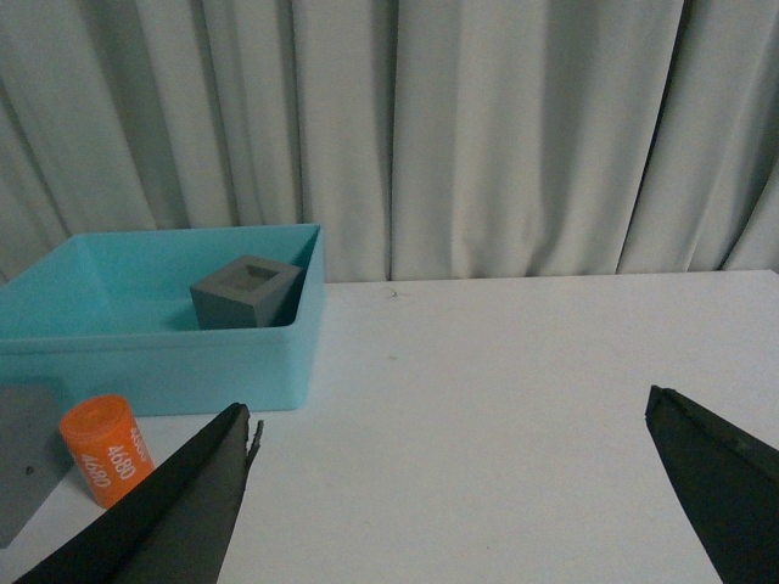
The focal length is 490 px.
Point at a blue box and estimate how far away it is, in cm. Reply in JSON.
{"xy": [99, 319], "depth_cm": 62.4}
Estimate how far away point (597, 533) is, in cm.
35.9
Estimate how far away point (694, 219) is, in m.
0.639
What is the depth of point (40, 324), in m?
0.535
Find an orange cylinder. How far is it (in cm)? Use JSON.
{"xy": [101, 432], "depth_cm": 34.8}
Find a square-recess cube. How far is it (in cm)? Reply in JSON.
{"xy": [247, 295], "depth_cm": 50.0}
